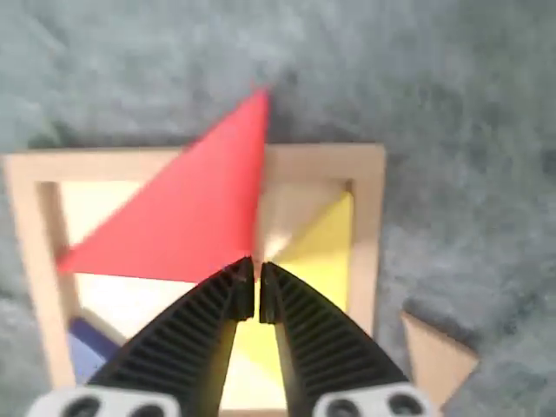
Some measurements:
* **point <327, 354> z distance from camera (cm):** 8.9
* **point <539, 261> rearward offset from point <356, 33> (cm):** 2.1
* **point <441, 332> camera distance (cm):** 15.2
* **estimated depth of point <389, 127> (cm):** 12.9
